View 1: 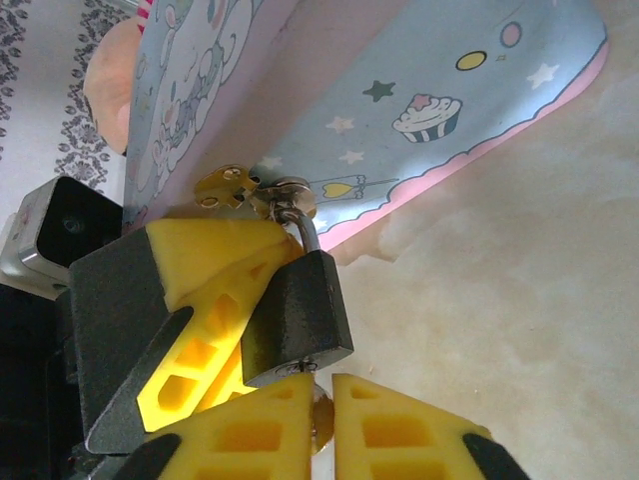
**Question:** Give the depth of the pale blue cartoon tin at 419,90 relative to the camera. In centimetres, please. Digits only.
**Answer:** 9.3

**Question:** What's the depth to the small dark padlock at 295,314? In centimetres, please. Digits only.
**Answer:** 10.0

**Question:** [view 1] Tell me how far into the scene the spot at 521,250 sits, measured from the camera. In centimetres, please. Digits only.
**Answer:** 10.4

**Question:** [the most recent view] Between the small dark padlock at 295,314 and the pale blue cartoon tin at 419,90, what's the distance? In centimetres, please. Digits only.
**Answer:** 6.2

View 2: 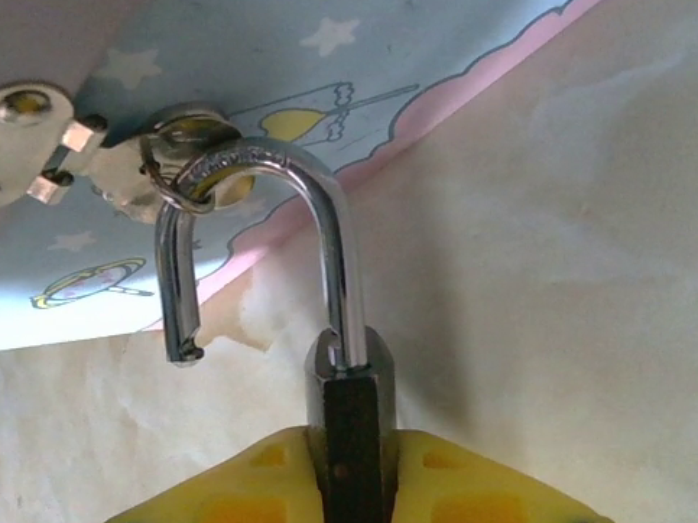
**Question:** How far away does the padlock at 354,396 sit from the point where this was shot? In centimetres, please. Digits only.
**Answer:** 7.5

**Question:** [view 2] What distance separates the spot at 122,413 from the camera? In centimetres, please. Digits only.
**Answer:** 17.2

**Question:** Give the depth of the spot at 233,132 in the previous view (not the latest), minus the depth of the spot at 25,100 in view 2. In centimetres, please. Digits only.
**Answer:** 4.0

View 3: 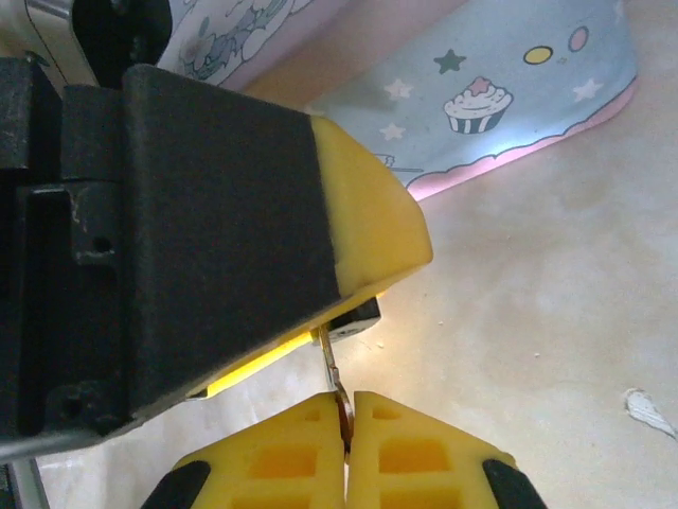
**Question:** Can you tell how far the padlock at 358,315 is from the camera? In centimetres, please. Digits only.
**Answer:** 9.1

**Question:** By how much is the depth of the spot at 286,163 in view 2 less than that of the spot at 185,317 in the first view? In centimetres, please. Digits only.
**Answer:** 2.2

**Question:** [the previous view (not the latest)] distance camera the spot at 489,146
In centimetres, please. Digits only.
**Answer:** 9.2

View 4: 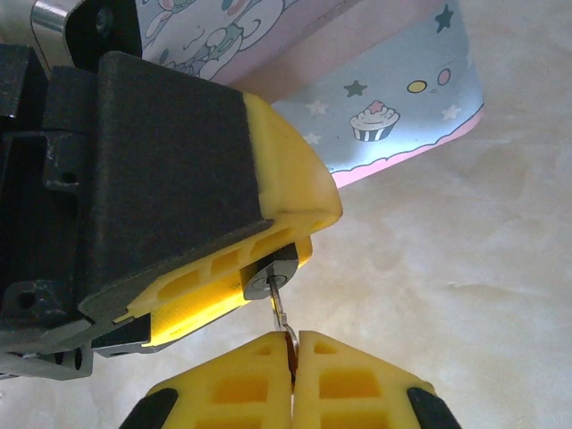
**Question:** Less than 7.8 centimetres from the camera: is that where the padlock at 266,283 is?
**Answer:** no

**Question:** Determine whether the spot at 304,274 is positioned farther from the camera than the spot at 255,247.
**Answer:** yes

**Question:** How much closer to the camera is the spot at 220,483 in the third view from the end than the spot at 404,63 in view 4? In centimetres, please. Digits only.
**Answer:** 3.0

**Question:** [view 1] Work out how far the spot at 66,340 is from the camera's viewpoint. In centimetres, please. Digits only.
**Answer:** 11.5

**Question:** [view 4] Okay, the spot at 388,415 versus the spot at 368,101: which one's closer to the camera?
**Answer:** spot at 388,415

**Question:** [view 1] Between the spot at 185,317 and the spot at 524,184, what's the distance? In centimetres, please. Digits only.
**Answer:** 9.5

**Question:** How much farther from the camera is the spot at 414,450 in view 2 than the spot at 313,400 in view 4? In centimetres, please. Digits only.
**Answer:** 2.3

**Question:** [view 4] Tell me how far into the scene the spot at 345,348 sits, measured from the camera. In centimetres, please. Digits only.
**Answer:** 8.0

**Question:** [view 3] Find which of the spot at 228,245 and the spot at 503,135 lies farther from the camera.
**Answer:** spot at 503,135

